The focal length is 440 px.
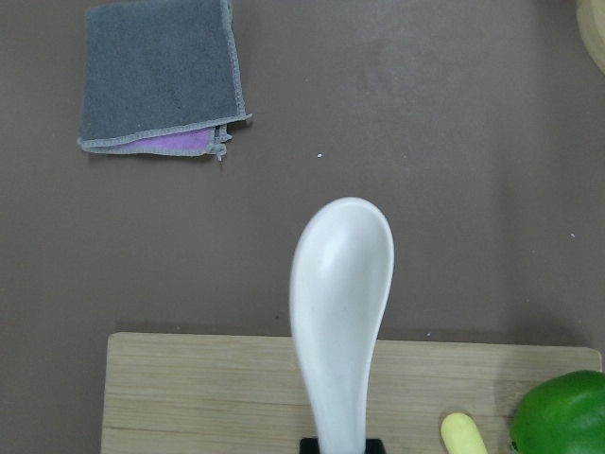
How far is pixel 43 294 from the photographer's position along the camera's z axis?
0.344 metres

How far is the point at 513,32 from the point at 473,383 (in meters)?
0.248

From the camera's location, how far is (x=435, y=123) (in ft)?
1.040

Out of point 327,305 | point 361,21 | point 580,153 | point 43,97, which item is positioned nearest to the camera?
point 327,305

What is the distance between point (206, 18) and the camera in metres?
0.337

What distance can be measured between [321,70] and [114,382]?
274 mm

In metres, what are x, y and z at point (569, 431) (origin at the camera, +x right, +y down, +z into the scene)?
(0.138, 0.107, 0.225)

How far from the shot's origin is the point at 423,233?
309 mm

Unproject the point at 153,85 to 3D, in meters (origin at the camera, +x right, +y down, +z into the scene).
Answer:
(-0.117, -0.109, 0.340)

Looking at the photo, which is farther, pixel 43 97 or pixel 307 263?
pixel 43 97

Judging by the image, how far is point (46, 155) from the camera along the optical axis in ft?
1.173

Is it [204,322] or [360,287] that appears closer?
[360,287]

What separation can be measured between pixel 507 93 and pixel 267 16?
0.190 metres

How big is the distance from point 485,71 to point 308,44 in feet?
0.435

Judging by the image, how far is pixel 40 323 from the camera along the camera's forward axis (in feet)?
1.120

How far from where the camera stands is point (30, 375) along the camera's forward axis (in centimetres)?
33.7

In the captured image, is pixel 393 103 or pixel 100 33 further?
pixel 100 33

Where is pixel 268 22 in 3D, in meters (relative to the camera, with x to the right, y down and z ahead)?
(-0.027, -0.160, 0.344)

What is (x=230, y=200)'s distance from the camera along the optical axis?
0.331 metres

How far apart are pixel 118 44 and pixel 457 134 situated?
0.270m

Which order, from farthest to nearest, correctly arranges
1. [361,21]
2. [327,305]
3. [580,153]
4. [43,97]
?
[43,97]
[361,21]
[580,153]
[327,305]

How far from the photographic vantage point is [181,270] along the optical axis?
330 millimetres

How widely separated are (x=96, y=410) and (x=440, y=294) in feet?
0.873
